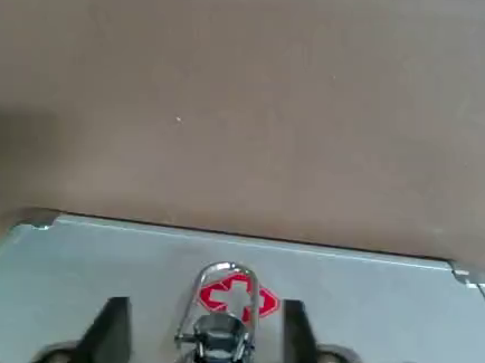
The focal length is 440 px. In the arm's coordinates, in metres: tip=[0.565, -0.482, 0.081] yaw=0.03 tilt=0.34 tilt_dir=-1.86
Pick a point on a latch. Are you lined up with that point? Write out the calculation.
Latch: pixel (217, 334)
Spot straight below the gripper: (206, 318)
Gap right in the image ≈ 0.006 m
Gap up in the image ≈ 0.009 m (measured parallel to the ground, though from here the point appears below the landing spot)
Image right, in the arm's axes = (cos(yaw), sin(yaw)) = (cos(0.03), sin(0.03)) = (1.000, 0.030)
Image up, in the arm's axes = (-sin(yaw), cos(yaw)) = (-0.030, 1.000)
Move = gap right * image right + gap up * image up = 0.006 * (1.000, 0.030) + 0.009 * (-0.030, 1.000) = (0.006, 0.009) m
Target = tip + move = (0.565, -0.482) + (0.006, 0.009) = (0.571, -0.473) m
Distance to move = sqrt(0.006^2 + 0.009^2) = 0.011 m
Lined up (within 0.02 m)? 0.011 < 0.02, so yes
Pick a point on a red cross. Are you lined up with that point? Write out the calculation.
Red cross: pixel (236, 298)
Spot straight below the gripper: (206, 318)
Gap right in the image ≈ 0.008 m
Gap up in the image ≈ -0.007 m (measured parallel to the ground, though from here the point appears above the landing spot)
Image right, in the arm's axes = (cos(yaw), sin(yaw)) = (cos(0.03), sin(0.03)) = (1.000, 0.030)
Image up, in the arm's axes = (-sin(yaw), cos(yaw)) = (-0.030, 1.000)
Move = gap right * image right + gap up * image up = 0.008 * (1.000, 0.030) + (-0.007) * (-0.030, 1.000) = (0.008, -0.007) m
Target = tip + move = (0.565, -0.482) + (0.008, -0.007) = (0.573, -0.489) m
Distance to move = sqrt(0.008^2 + (-0.007)^2) = 0.011 m
Lined up (within 0.02 m)? 0.011 < 0.02, so yes
